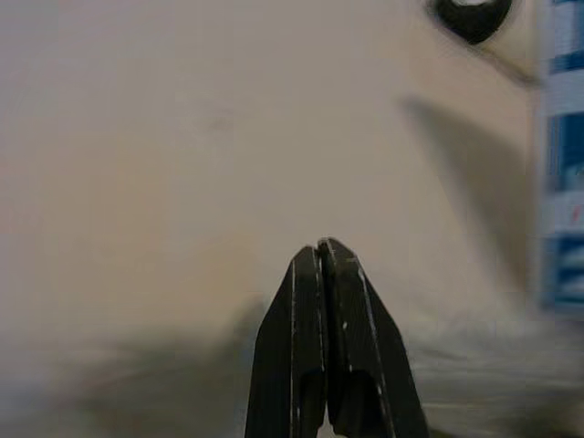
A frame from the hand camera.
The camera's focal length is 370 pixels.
* **pixel [75, 350] or pixel [450, 312] farther away:** pixel [450, 312]
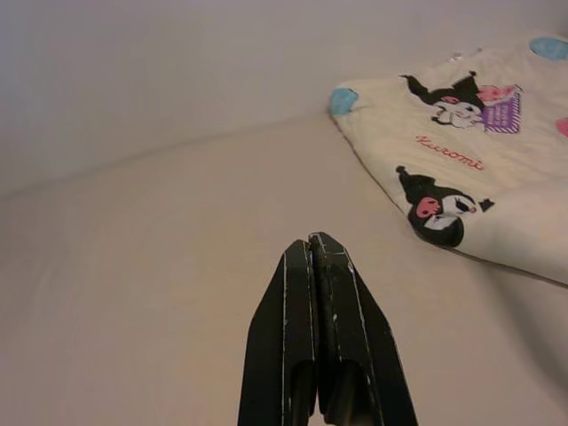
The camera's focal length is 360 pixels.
* **pixel [344, 352] or pixel [470, 18] farther away:** pixel [470, 18]
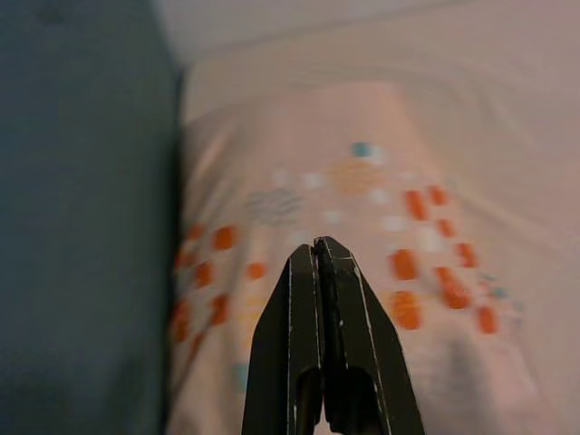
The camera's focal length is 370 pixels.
* **pixel [140, 375] or pixel [329, 185] farther away:** pixel [329, 185]
